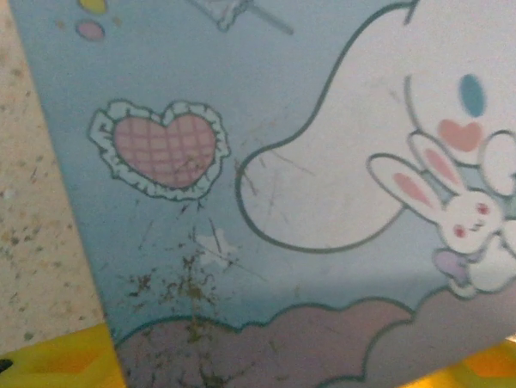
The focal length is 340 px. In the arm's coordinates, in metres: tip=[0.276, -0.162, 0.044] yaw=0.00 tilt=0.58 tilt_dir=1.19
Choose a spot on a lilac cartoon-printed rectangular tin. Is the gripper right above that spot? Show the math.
Lilac cartoon-printed rectangular tin: at (307, 181)
Where the gripper would land: (279, 329)
Error right in the image ≈ -0.004 m
Error up in the image ≈ 0.036 m
Image right, in the arm's axes = (cos(yaw), sin(yaw)) = (cos(0.00), sin(0.00)) = (1.000, 0.000)
Image up, in the arm's axes = (-sin(yaw), cos(yaw)) = (0.000, 1.000)
Move = error right · image right + error up · image up = -0.004 · (1.000, 0.000) + 0.036 · (0.000, 1.000) = (-0.004, 0.036) m
Goal = tip + move = (0.276, -0.162) + (-0.004, 0.036) = (0.272, -0.126) m
Distance to move = √((-0.004)² + 0.036²) = 0.036 m
Lined up (within 0.02 m)? 0.036 ≥ 0.02, so no
